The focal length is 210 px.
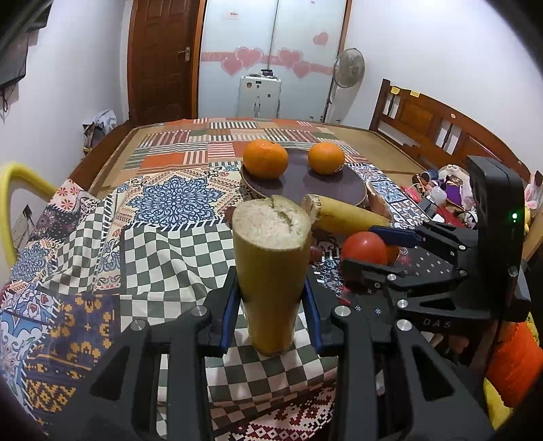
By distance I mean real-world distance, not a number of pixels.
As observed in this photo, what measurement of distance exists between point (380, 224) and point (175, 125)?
1.244 meters

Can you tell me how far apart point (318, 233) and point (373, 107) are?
188.8 cm

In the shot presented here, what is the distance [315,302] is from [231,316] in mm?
37

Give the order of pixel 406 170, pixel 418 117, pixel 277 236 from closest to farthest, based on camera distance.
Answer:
pixel 277 236, pixel 406 170, pixel 418 117

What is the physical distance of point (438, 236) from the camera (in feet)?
0.498

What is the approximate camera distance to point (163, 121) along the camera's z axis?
222.0cm

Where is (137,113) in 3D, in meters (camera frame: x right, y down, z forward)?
(-1.727, -1.356, 2.023)

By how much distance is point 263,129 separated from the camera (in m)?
1.115

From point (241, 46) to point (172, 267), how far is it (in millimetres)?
2176

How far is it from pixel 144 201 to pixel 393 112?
1.817 m

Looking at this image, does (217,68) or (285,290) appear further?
(217,68)

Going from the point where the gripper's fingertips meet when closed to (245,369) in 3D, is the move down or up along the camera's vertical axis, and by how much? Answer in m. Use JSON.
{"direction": "down", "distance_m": 0.076}

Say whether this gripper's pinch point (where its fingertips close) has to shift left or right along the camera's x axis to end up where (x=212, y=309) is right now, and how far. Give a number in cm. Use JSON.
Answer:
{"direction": "left", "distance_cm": 2.5}

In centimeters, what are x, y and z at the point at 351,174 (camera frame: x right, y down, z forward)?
(13.8, -7.7, 34.2)

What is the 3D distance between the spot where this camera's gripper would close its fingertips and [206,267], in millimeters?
92

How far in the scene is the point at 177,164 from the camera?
715 mm

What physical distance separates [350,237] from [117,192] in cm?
35.4

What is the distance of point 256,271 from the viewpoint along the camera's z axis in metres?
0.082

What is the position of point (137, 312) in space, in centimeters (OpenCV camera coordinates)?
(-11.3, 7.9, 13.6)

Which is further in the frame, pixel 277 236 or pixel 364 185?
pixel 364 185

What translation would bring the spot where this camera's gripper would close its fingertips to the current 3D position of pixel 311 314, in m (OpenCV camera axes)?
(0.017, 0.006, -0.049)

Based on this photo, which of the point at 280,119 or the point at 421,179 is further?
the point at 280,119

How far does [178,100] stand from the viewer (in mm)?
2105

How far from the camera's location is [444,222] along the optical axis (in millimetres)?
537

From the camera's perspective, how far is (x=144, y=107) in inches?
78.77

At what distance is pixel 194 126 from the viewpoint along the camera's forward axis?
107.0 cm

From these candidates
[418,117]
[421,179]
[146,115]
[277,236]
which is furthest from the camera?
[146,115]
